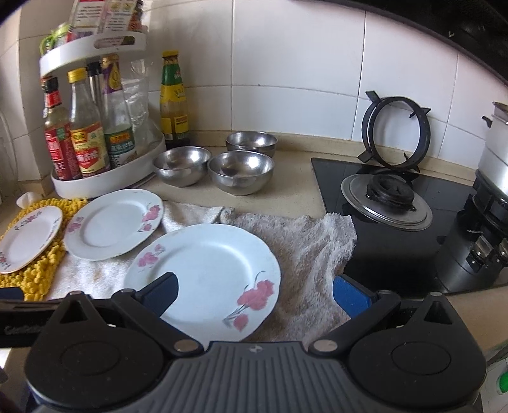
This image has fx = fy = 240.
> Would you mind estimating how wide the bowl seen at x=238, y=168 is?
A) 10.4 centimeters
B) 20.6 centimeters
A) 10.4 centimeters
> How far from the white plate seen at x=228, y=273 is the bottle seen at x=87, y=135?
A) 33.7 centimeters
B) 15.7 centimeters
A) 33.7 centimeters
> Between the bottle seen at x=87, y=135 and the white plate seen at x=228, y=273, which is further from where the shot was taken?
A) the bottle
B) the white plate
A) the bottle
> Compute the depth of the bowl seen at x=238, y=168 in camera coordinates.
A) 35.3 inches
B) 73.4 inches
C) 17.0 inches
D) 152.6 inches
C) 17.0 inches
